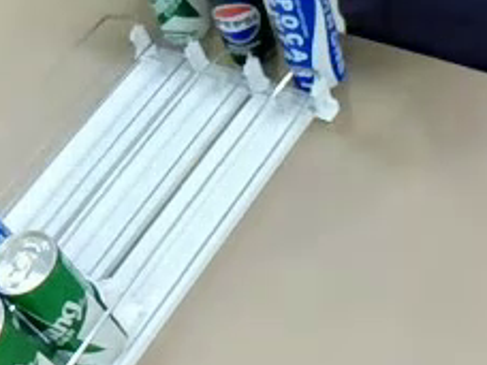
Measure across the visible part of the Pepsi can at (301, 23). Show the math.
True size ≈ 5.2 cm
Endpoints: (275, 30), (333, 15)
Apparent size = √((333 − 275)² + (30 − 15)²) = 60 px
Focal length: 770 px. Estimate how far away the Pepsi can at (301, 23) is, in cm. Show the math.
Distance = focal length × true size / apparent size = 770 × 5.2 / 60 = 66.7 cm
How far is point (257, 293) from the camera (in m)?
0.611
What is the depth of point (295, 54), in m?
0.692
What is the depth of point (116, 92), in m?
0.784
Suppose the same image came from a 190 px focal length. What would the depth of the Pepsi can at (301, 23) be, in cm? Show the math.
Distance = focal length × true size / apparent size = 190 × 5.2 / 60 = 16.5 cm
